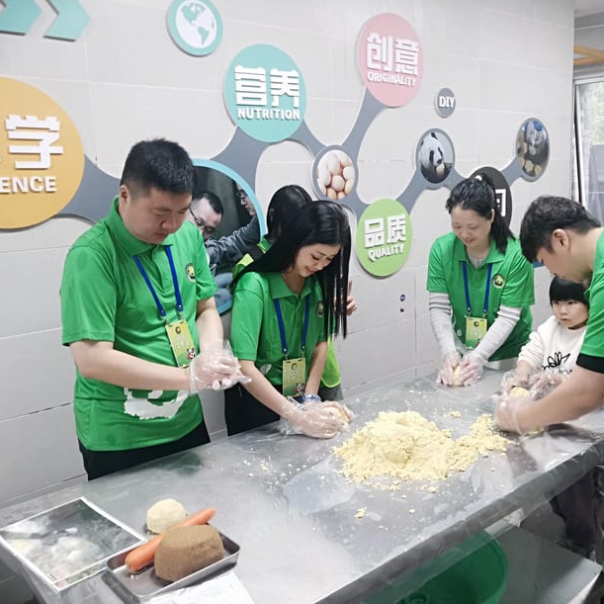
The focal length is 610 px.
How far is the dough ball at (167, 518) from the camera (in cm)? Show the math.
Edge pixels: (146, 528), (184, 506)
True size ≈ 9.9 cm
Apparent size = √((184 − 146)² + (528 − 506)²) = 44 px
Depth = focal length × true size ÷ apparent size = 610 × 9.9 ÷ 44 = 137.2 cm
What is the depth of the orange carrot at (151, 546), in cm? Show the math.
Edge pixels: (126, 567), (215, 511)
True size ≈ 21.3 cm
Apparent size = √((215 − 126)² + (567 − 511)²) = 105 px
Depth = focal length × true size ÷ apparent size = 610 × 21.3 ÷ 105 = 123.7 cm
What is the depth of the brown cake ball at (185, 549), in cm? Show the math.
Edge pixels: (153, 567), (221, 536)
True size ≈ 14.6 cm
Apparent size = √((221 − 153)² + (567 − 536)²) = 75 px
Depth = focal length × true size ÷ apparent size = 610 × 14.6 ÷ 75 = 118.7 cm
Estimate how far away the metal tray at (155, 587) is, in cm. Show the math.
Edge pixels: (102, 579), (240, 550)
True size ≈ 27.7 cm
Apparent size = √((240 − 102)² + (579 − 550)²) = 141 px
Depth = focal length × true size ÷ apparent size = 610 × 27.7 ÷ 141 = 119.8 cm
